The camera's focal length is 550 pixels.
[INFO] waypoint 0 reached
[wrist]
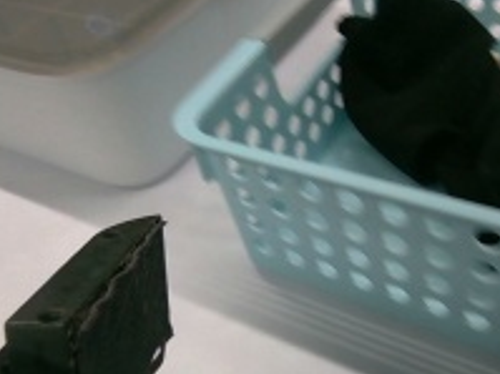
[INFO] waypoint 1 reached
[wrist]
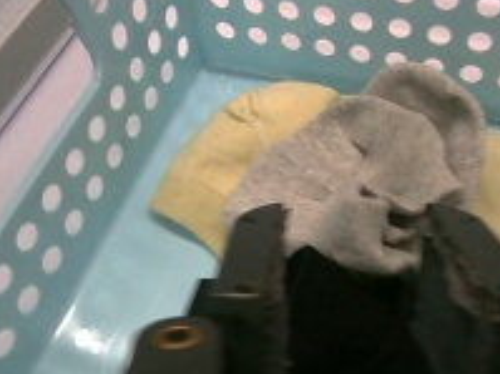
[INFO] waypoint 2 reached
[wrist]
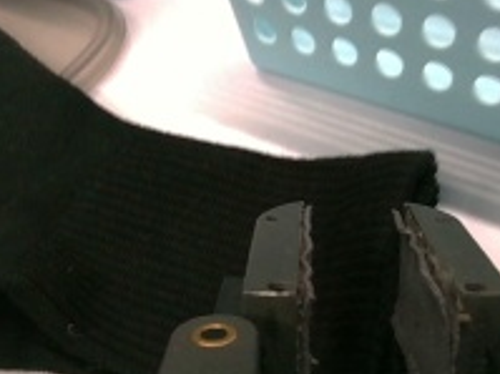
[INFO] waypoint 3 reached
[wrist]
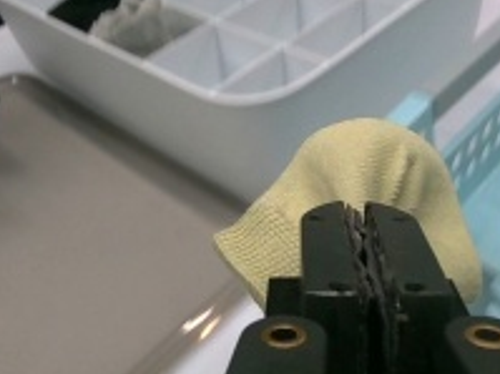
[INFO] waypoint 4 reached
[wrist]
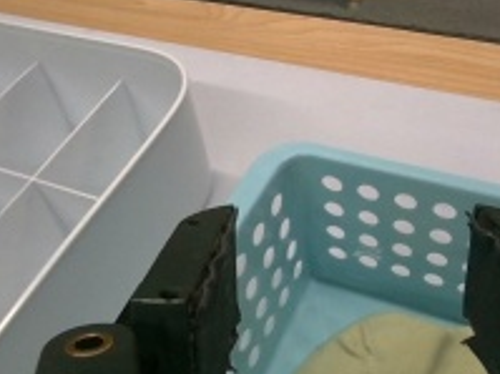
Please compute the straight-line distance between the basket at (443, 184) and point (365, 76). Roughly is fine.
9 inches
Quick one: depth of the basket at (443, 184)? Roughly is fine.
7 inches
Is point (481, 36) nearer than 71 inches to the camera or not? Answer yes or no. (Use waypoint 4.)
yes
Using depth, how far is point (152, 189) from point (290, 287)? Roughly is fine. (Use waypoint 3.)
10 inches
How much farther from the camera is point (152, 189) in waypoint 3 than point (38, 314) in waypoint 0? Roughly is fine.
11 inches
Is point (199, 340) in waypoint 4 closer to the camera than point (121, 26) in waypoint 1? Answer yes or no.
yes
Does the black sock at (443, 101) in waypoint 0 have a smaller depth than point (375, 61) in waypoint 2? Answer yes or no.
no
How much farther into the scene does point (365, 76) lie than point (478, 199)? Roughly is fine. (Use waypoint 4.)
8 inches
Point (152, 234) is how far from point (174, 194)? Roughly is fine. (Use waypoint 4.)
1 inch
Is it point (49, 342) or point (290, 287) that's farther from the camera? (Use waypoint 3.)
point (49, 342)
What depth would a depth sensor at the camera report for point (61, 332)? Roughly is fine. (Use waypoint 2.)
5 inches
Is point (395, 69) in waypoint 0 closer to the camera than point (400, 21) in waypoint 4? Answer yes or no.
yes
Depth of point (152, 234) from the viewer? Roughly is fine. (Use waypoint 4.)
10 inches
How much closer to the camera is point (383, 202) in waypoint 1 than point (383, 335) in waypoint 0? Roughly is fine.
3 inches
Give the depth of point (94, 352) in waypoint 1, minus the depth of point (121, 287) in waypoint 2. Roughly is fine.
2 inches
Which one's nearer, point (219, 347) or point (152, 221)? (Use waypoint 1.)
point (219, 347)
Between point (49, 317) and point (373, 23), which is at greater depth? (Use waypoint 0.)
point (373, 23)
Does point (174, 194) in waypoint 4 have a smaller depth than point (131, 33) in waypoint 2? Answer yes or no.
no
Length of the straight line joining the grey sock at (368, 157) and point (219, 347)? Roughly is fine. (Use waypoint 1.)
5 inches
